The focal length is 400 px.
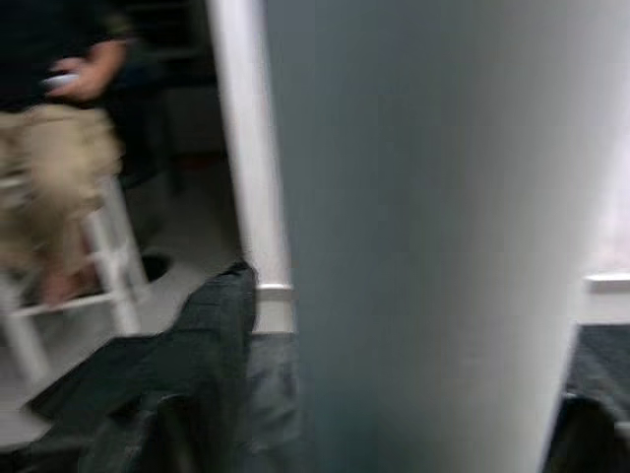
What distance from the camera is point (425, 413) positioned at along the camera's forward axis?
0.197 ft

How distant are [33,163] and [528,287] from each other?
3.682 feet

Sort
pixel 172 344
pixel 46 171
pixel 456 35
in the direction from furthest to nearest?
1. pixel 46 171
2. pixel 172 344
3. pixel 456 35

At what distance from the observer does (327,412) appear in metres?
0.07

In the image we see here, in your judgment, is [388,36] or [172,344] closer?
[388,36]

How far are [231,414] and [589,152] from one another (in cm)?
6.9

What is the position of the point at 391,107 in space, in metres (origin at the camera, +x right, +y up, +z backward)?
(0.009, 0.015, -0.048)

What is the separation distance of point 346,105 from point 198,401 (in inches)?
1.94

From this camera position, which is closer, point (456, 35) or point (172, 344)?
point (456, 35)

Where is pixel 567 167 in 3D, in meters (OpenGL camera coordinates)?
(0.032, 0.009, -0.052)

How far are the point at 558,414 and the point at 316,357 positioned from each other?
3.8cm

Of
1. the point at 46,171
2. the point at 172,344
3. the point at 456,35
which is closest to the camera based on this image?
the point at 456,35

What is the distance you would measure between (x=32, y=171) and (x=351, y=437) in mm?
1103

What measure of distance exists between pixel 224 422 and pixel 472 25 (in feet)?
0.23

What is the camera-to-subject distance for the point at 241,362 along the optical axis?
0.251 feet

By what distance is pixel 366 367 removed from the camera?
61 millimetres

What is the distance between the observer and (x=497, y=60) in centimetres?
4.6

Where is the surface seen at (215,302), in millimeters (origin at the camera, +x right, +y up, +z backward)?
(-21, -14, -80)

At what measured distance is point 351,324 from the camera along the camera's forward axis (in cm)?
6.1

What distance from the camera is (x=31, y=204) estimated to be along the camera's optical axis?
3.106ft

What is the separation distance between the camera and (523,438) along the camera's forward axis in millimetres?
60

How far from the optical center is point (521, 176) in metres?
0.05
